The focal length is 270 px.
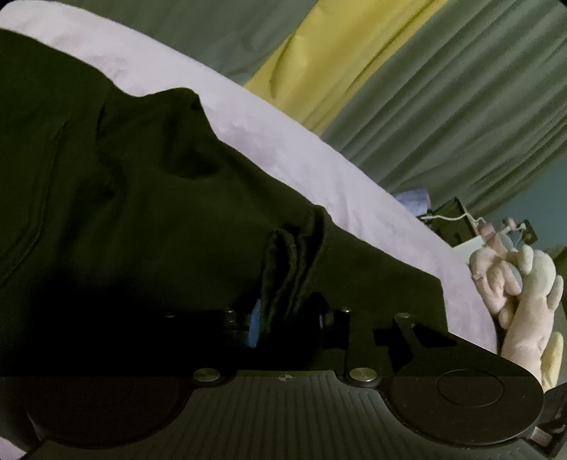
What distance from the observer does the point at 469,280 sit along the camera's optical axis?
0.585 meters

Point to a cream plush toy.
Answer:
[525,290]

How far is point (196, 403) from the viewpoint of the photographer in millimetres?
49

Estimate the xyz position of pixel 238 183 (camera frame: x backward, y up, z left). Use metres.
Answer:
(-0.166, 0.033, 0.031)

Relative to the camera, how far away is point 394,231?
0.383 metres

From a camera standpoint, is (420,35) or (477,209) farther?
(477,209)

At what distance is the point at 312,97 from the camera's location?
827 mm

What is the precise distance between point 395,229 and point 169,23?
968mm

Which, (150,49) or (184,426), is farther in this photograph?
(150,49)

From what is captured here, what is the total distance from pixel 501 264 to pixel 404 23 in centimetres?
85.3

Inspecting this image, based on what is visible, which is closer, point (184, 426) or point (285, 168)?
point (184, 426)

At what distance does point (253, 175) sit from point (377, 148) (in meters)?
1.084

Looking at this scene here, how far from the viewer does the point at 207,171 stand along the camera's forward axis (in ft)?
0.514

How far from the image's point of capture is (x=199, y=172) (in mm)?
154

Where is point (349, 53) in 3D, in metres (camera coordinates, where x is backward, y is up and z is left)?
(-0.712, 0.607, -0.209)

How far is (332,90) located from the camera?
2.784ft

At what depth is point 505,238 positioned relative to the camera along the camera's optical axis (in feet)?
2.170

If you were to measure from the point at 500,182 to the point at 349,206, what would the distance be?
1.499 m
